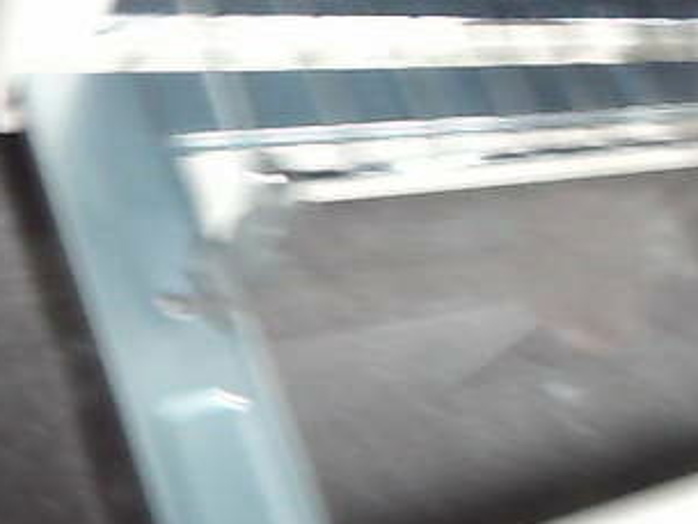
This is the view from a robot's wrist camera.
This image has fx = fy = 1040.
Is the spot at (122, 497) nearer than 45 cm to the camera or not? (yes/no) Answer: Yes.
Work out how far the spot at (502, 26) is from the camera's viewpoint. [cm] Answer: 28.4 cm.
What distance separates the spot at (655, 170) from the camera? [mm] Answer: 376 mm.
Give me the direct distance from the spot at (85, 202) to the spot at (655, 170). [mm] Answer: 226 mm.
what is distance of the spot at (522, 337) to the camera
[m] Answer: 0.313 m.
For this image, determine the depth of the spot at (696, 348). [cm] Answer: 34.3 cm.
